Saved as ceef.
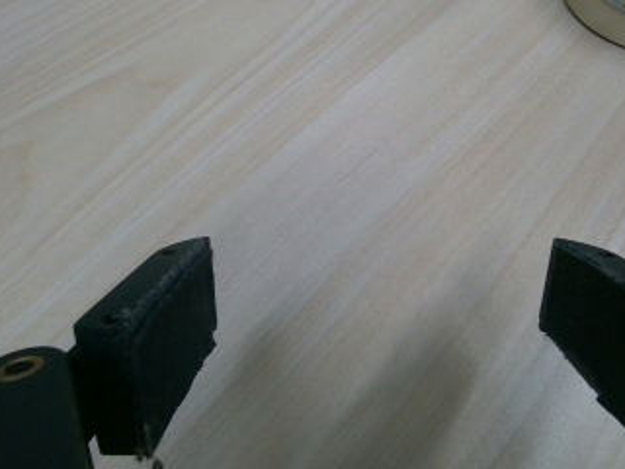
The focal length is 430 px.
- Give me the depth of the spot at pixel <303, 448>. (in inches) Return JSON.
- {"value_in": 4.4}
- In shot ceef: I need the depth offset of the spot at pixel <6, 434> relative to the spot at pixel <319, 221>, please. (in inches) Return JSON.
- {"value_in": -3.4}
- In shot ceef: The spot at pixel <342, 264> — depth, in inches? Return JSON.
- {"value_in": 5.2}
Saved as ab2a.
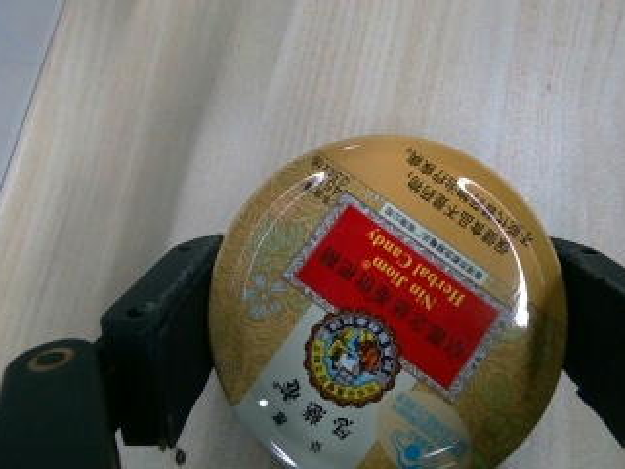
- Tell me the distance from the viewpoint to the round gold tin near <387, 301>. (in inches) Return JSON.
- {"value_in": 3.3}
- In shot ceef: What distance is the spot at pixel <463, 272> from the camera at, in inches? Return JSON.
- {"value_in": 5.1}
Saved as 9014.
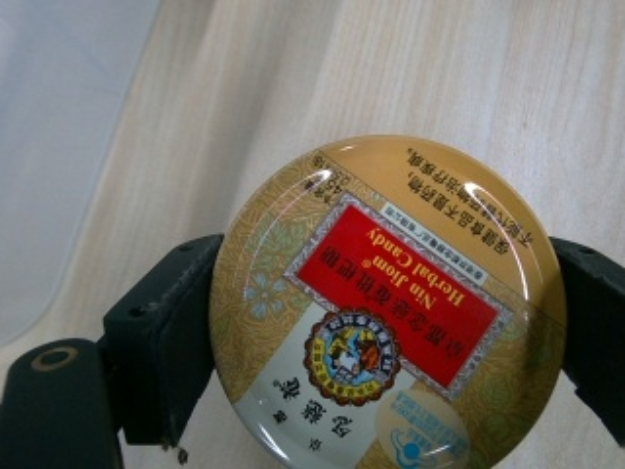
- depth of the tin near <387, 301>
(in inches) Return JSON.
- {"value_in": 3.0}
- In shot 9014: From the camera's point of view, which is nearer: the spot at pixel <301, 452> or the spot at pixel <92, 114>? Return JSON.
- {"value": "spot at pixel <301, 452>"}
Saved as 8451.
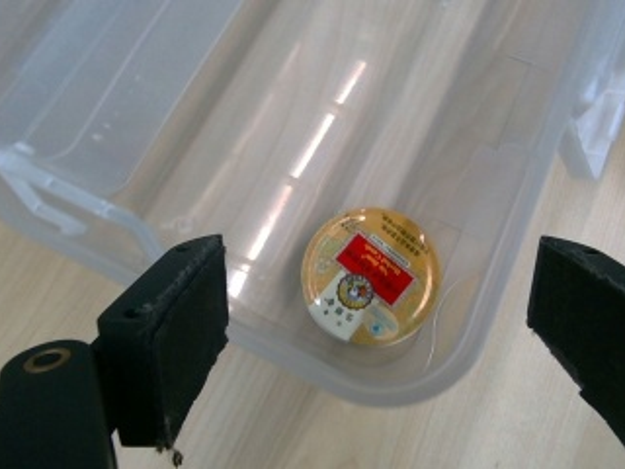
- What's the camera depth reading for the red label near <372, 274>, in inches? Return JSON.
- {"value_in": 8.3}
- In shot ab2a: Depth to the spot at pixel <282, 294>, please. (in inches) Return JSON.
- {"value_in": 3.2}
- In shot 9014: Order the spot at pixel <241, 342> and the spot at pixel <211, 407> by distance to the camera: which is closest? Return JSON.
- {"value": "spot at pixel <241, 342>"}
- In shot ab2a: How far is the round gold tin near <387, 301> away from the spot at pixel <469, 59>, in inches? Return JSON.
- {"value_in": 2.9}
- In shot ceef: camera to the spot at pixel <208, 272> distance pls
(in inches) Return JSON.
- {"value_in": 3.6}
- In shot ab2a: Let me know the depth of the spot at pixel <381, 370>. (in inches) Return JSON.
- {"value_in": 3.1}
